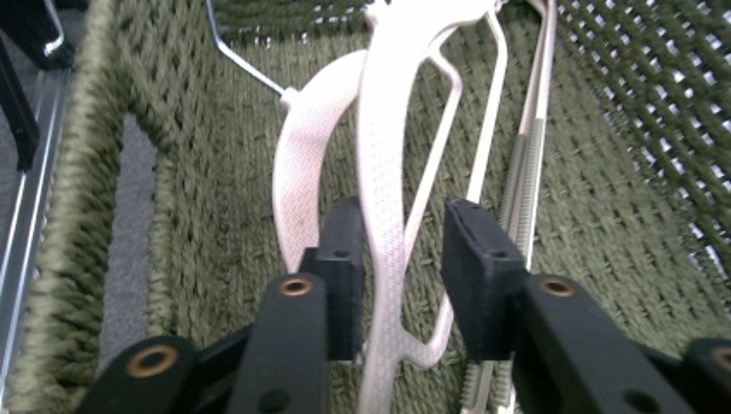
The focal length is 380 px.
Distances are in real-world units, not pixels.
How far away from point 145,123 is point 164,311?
6.2 cm

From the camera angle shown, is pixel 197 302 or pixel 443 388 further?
pixel 443 388

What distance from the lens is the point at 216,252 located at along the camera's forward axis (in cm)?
18.5

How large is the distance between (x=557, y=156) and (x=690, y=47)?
80 millimetres

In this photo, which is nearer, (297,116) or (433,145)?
(297,116)

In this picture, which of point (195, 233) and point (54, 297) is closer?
point (54, 297)

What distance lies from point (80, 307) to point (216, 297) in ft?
0.34

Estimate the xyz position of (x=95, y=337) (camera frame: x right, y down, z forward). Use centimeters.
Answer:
(-5.7, 2.7, 7.8)

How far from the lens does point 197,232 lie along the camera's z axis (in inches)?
6.30

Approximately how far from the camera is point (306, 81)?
24.8cm

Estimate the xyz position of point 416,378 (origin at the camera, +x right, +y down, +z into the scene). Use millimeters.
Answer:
(23, 79, 172)

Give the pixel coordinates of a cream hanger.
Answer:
(385,173)

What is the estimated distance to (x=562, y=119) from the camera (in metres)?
0.24

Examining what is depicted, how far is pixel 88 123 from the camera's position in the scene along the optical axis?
0.283 feet

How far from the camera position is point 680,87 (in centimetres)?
20.1

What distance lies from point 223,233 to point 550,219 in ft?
0.59

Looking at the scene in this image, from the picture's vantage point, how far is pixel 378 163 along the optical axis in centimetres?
8.3

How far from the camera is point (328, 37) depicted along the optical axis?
0.27 metres
